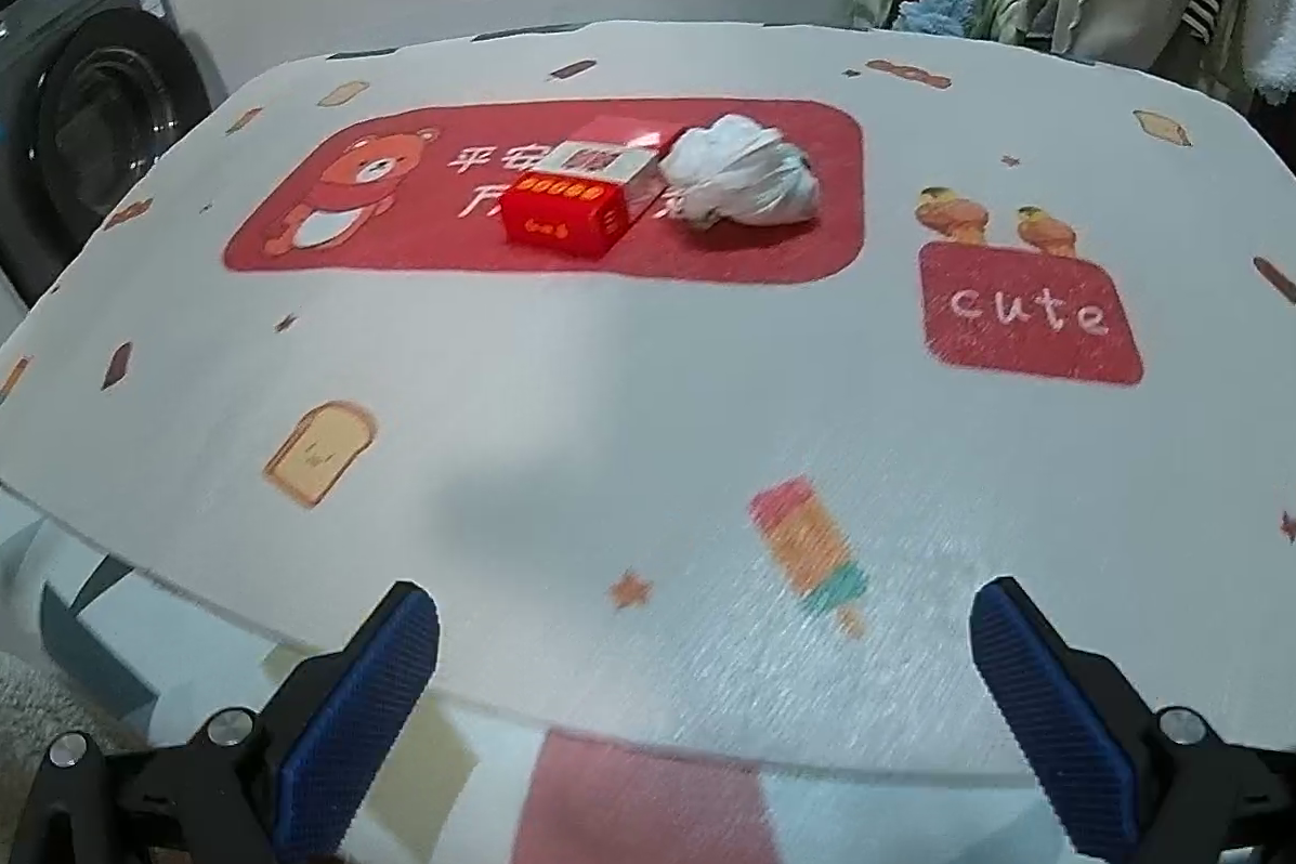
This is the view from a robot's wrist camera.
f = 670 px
I'm curious how wide the white plastic bag at (738,171) is. Roughly is fine. Tell me briefly.
Answer:
Width-wise, the white plastic bag at (738,171) comes in at 6 cm.
Looking at this photo, what's the depth of the white plastic bag at (738,171)? Roughly is fine. Tell me briefly.
Answer:
The distance from the camera to the white plastic bag at (738,171) is 26 cm.
